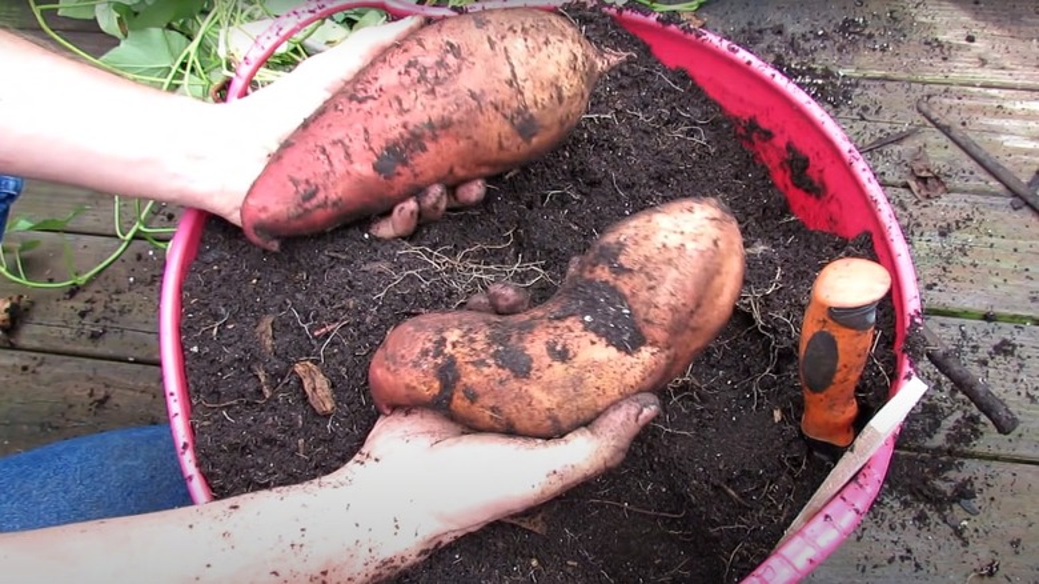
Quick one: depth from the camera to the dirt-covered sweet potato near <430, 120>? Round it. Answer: around 79 cm
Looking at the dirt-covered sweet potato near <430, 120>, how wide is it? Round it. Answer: around 9 cm
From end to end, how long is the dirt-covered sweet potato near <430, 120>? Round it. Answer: around 23 cm
